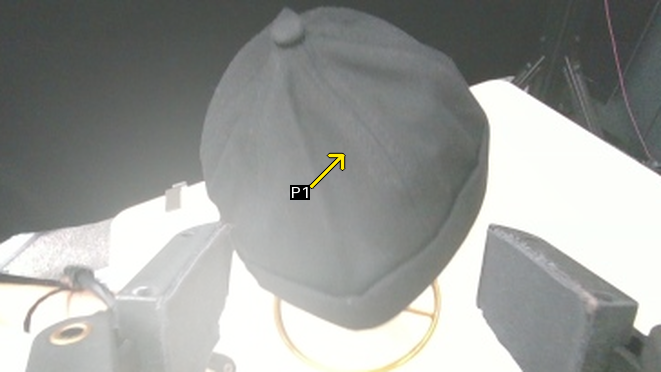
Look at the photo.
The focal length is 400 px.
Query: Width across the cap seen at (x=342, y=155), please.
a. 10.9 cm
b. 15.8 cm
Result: b.
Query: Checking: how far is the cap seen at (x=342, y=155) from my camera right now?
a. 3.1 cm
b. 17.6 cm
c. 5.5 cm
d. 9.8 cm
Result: b.
